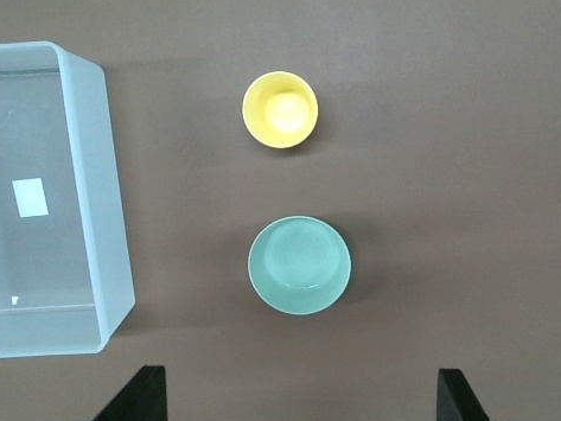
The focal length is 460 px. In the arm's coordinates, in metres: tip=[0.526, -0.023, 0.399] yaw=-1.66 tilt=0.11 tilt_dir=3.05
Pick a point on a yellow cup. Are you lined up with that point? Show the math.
Yellow cup: pixel (280, 110)
Where the gripper would land: (325, 186)
Error right in the image ≈ -0.050 m
Error up in the image ≈ 0.092 m
Image right, in the arm's axes = (cos(yaw), sin(yaw)) = (cos(-1.66), sin(-1.66)) = (-0.089, -0.996)
Image up, in the arm's axes = (-sin(yaw), cos(yaw)) = (0.996, -0.089)
Move = error right · image right + error up · image up = -0.050 · (-0.089, -0.996) + 0.092 · (0.996, -0.089) = (0.096, 0.042) m
Goal = tip + move = (0.526, -0.023) + (0.096, 0.042) = (0.622, 0.019) m
Distance to move = √(0.096² + 0.042²) = 0.105 m
Lined up (within 0.02 m)? 0.105 ≥ 0.02, so no
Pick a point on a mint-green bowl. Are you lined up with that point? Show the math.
Mint-green bowl: pixel (299, 259)
Where the gripper would land: (325, 186)
Error right in the image ≈ -0.035 m
Error up in the image ≈ -0.093 m
Image right, in the arm's axes = (cos(yaw), sin(yaw)) = (cos(-1.66), sin(-1.66)) = (-0.089, -0.996)
Image up, in the arm's axes = (-sin(yaw), cos(yaw)) = (0.996, -0.089)
Move = error right · image right + error up · image up = -0.035 · (-0.089, -0.996) + (-0.093) · (0.996, -0.089) = (-0.090, 0.043) m
Goal = tip + move = (0.526, -0.023) + (-0.090, 0.043) = (0.436, 0.020) m
Distance to move = √((-0.090)² + 0.043²) = 0.100 m
Lined up (within 0.02 m)? 0.100 ≥ 0.02, so no
